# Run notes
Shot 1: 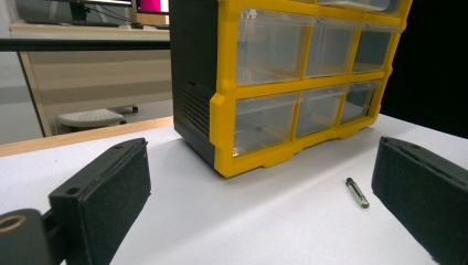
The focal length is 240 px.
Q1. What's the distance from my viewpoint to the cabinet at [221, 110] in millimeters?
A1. 259

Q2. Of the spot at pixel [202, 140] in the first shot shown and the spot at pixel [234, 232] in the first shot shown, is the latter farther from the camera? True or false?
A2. false

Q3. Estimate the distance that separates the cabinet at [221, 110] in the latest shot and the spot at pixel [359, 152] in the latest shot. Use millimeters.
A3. 274

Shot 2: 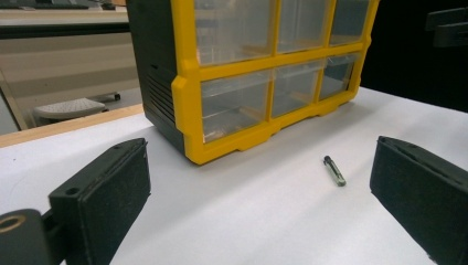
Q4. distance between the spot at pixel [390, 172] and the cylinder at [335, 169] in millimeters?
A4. 215

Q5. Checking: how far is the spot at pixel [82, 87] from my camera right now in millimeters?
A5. 1234

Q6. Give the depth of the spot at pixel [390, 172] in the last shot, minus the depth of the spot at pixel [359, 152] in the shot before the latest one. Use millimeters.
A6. -318

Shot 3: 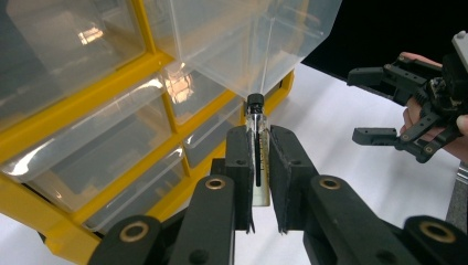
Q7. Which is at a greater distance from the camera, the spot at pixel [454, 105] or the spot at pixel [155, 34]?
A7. spot at pixel [454, 105]

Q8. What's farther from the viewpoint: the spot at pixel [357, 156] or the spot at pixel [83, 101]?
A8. spot at pixel [357, 156]

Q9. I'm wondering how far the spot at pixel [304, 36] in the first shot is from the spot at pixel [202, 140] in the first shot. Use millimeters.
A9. 189

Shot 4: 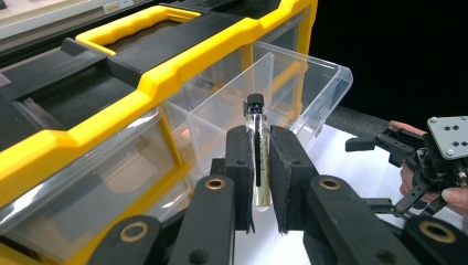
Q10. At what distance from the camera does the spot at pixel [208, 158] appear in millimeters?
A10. 200

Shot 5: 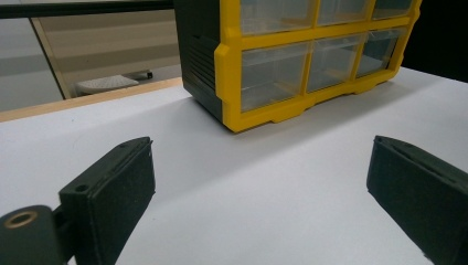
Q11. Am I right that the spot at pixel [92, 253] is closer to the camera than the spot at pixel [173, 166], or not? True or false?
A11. true

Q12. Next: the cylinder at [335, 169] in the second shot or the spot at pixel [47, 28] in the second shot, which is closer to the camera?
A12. cylinder at [335, 169] in the second shot

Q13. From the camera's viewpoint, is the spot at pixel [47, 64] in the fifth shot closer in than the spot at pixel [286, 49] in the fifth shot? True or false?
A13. false

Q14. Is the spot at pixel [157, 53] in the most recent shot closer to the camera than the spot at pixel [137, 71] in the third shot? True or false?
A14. false

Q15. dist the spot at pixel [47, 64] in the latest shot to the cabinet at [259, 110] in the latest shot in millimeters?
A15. 1255

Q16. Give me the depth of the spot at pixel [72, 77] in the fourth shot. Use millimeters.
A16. 181

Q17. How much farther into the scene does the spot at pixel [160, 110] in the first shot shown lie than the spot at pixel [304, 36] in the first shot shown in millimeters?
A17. 1437

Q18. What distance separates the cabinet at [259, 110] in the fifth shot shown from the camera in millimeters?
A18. 321

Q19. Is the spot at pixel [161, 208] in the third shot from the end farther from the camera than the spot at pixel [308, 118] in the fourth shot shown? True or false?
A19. true

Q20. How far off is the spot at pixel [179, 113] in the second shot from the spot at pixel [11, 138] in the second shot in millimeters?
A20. 306

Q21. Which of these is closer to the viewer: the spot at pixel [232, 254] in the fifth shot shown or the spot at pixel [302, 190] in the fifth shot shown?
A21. spot at pixel [232, 254] in the fifth shot shown

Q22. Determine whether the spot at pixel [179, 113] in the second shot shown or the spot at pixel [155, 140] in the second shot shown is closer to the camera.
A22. spot at pixel [179, 113] in the second shot shown

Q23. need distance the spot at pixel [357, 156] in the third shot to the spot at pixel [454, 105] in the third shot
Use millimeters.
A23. 154

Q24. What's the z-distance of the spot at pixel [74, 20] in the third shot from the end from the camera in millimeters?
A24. 137

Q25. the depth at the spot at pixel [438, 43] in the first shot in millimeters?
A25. 942

